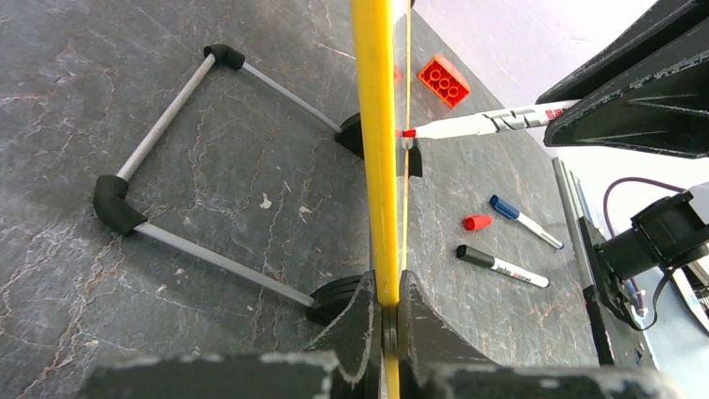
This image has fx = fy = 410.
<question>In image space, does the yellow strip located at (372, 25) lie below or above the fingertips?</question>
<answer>above</answer>
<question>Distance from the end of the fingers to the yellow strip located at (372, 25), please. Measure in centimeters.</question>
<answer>10</answer>
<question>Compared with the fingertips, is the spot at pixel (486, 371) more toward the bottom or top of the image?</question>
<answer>bottom</answer>
